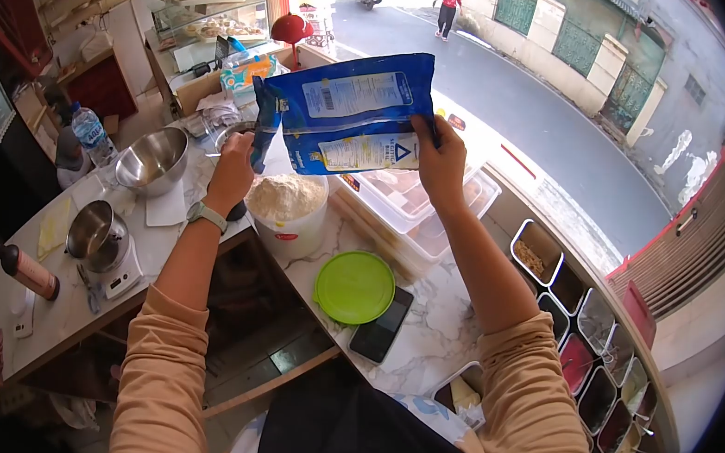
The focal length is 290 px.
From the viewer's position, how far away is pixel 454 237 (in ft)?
1.110

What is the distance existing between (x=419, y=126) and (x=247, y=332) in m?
1.192

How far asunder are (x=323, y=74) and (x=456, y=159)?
20.1 centimetres

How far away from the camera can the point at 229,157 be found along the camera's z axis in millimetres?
370

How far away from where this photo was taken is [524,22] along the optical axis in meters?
4.609

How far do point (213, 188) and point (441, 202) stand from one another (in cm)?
31.3

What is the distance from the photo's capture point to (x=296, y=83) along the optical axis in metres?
0.362

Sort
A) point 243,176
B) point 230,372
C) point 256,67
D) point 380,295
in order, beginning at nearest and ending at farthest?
1. point 243,176
2. point 380,295
3. point 256,67
4. point 230,372

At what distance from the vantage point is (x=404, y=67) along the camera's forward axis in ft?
0.945

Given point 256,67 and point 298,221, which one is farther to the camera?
point 256,67

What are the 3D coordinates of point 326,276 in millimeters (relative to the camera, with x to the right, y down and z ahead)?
(-74, 106, 588)

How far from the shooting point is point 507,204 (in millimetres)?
702

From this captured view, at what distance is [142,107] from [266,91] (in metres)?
2.728

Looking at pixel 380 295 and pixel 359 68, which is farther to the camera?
pixel 380 295

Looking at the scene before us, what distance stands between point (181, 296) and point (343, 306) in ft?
1.108

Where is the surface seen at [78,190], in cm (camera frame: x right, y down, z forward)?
(-94.3, -11.0, 58.8)

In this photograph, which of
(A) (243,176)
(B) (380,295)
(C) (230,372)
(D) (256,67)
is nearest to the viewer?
(A) (243,176)

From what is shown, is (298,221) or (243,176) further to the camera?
(298,221)

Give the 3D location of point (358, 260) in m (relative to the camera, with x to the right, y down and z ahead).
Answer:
(-0.008, 0.073, 0.615)

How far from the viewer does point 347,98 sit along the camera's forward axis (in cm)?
33.9

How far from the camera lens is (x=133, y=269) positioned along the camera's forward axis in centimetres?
50.1

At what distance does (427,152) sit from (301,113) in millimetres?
192

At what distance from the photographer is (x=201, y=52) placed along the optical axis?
0.983 m
